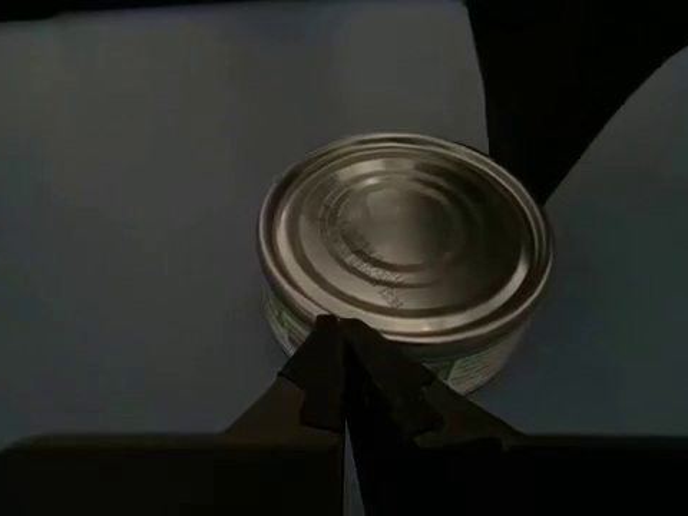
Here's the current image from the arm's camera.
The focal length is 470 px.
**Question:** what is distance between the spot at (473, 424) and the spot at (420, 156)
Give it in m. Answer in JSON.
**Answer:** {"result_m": 0.106}

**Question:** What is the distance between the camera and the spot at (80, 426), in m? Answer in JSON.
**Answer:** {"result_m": 0.127}

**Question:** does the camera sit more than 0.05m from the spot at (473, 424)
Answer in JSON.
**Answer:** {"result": true}

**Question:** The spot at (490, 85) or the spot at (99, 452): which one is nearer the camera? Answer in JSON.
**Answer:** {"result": "spot at (99, 452)"}

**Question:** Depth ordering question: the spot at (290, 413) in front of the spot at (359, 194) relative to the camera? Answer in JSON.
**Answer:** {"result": true}

